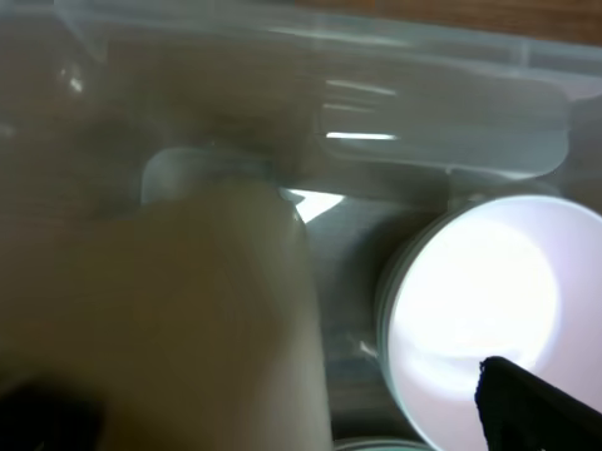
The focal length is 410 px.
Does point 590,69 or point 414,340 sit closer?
point 590,69

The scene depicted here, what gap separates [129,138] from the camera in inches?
8.38

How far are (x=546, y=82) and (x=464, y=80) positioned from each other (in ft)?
0.071

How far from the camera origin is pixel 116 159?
21.4 centimetres

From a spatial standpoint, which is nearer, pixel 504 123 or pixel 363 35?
pixel 363 35

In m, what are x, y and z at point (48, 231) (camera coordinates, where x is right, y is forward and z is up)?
(-0.135, 0.214, -0.003)

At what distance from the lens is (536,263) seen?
18.5 centimetres

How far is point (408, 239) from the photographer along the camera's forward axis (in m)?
0.231

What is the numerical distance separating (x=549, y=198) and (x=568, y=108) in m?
0.060

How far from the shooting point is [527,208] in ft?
0.573

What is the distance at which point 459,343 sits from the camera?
0.642 ft

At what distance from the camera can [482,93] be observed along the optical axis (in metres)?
0.115

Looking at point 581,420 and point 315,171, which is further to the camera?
point 315,171

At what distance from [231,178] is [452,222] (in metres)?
0.114

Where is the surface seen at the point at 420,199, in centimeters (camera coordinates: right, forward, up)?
(6.6, 22.5, 1.4)

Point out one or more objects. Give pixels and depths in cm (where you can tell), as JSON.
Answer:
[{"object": "white bowl", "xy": [521, 301], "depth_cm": 19.2}, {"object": "cream cup", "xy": [196, 315]}]

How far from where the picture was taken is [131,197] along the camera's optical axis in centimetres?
21.7

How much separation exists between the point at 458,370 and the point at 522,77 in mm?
144
